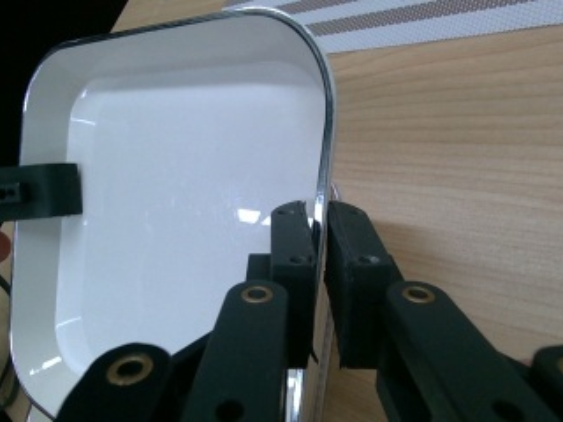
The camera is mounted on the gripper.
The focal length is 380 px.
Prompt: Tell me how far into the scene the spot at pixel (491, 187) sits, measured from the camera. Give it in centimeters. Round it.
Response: 14 centimeters

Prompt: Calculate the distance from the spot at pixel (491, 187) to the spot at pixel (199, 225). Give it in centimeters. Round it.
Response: 11 centimeters

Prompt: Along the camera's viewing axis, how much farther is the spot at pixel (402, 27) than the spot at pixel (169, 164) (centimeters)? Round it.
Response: 5 centimeters

